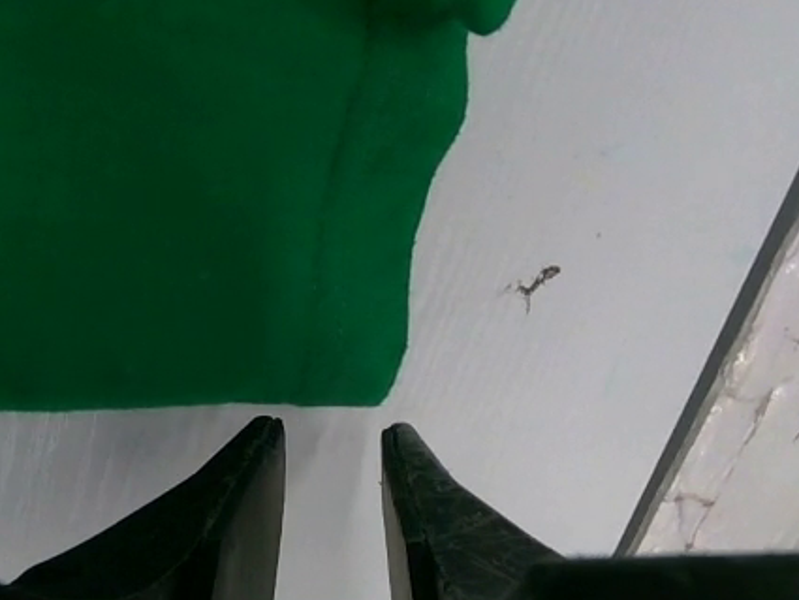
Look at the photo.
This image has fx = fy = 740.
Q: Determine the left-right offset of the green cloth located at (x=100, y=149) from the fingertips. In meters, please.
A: My estimate is 0.04 m to the left.
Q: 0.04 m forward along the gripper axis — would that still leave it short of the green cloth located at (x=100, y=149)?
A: nope
